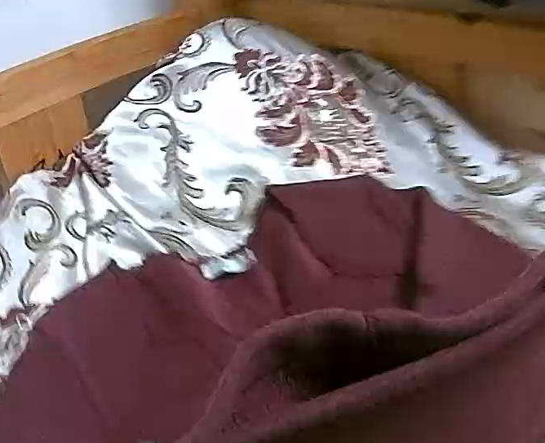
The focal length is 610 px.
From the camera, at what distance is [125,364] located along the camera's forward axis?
0.432 metres

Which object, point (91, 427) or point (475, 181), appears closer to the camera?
point (91, 427)

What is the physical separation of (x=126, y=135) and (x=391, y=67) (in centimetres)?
31.6

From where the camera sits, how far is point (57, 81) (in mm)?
637

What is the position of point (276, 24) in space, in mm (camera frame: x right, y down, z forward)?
(11, -261, 779)

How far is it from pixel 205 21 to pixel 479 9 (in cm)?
35.3

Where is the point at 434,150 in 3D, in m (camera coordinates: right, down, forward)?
(0.175, -0.079, 0.642)

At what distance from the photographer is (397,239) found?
0.533 m

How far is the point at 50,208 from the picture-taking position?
1.917 feet

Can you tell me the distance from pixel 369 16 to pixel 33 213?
0.438 m

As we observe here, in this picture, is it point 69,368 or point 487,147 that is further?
point 487,147

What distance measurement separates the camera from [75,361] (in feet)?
1.402

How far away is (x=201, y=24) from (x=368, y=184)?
0.353 meters

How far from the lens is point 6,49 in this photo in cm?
64.9

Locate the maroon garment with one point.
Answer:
[371,394]

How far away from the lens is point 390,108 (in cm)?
68.3

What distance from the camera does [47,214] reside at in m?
0.577

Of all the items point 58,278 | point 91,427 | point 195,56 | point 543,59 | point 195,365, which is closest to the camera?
point 91,427
